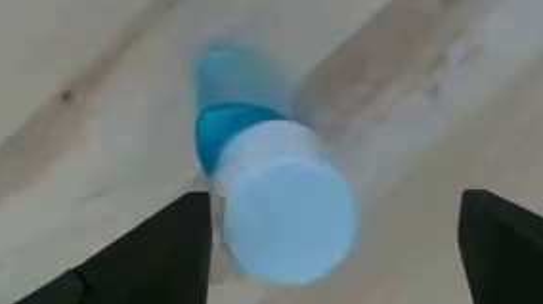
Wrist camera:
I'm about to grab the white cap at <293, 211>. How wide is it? 2.1 cm
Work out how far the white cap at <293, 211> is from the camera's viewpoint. 9.9 cm
